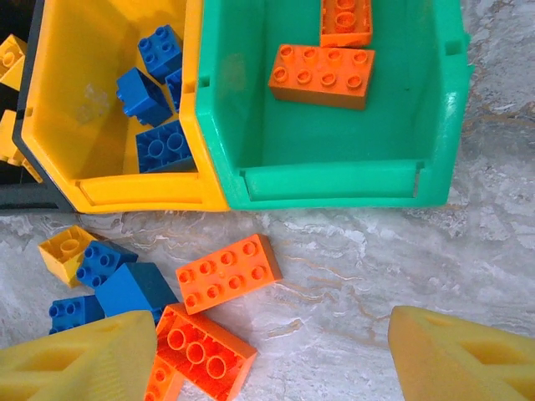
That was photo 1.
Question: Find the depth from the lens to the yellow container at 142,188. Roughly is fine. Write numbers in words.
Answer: Twenty-one centimetres.

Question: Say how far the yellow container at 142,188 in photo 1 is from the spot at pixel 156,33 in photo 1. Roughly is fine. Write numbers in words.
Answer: Thirteen centimetres.

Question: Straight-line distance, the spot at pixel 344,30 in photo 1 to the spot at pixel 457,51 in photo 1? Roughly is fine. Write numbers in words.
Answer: Nine centimetres.

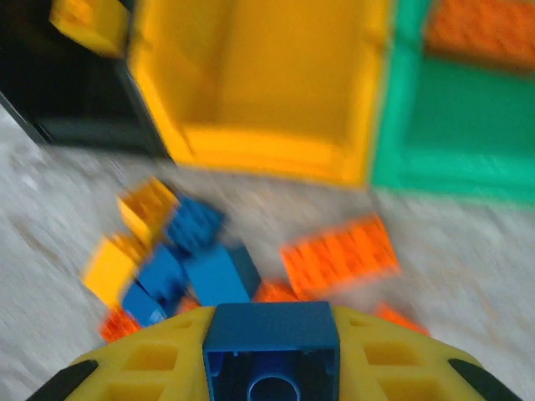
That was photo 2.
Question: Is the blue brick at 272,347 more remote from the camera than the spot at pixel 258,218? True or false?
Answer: False.

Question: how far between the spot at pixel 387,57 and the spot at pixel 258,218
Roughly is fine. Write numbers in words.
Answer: Thirteen centimetres.

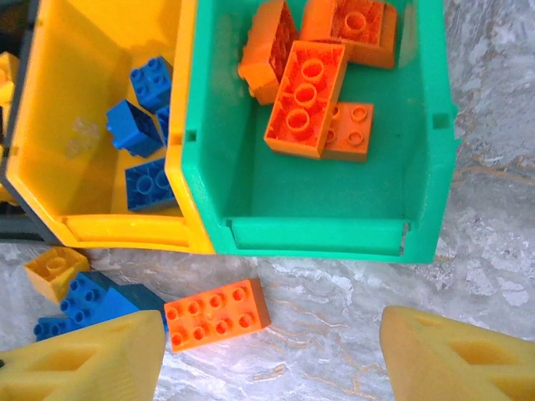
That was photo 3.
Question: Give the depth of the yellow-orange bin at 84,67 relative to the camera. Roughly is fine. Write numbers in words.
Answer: Twenty-four centimetres.

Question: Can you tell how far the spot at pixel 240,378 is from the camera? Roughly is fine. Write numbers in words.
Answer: Twenty-one centimetres.

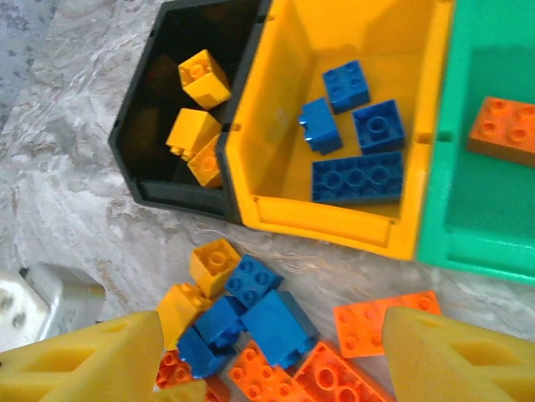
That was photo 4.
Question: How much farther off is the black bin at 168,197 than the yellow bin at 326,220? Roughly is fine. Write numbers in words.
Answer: Seven centimetres.

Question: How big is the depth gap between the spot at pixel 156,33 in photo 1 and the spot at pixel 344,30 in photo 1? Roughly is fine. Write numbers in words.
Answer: Five centimetres.

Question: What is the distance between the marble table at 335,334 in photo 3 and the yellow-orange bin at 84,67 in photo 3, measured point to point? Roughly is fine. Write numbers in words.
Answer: Twenty-six centimetres.

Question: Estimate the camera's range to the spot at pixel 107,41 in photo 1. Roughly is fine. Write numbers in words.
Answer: Twenty-five centimetres.

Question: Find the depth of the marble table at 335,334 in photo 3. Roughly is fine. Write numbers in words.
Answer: Twenty centimetres.

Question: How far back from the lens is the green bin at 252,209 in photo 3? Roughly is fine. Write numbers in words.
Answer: Twenty-two centimetres.

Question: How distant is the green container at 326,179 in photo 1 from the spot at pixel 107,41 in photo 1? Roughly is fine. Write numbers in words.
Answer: Twenty-one centimetres.

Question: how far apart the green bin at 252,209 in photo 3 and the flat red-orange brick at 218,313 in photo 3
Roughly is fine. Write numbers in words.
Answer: Seven centimetres.

